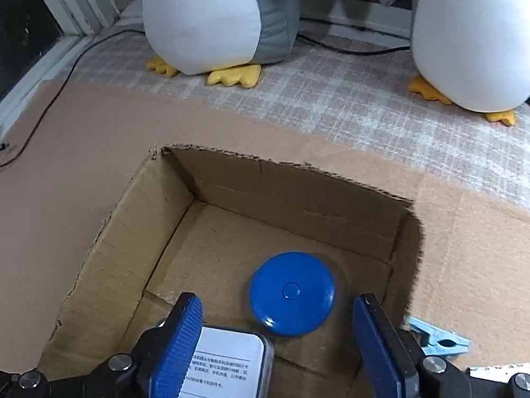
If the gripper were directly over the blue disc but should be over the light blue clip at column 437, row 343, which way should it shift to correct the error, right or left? right
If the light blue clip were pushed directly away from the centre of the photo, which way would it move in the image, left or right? right
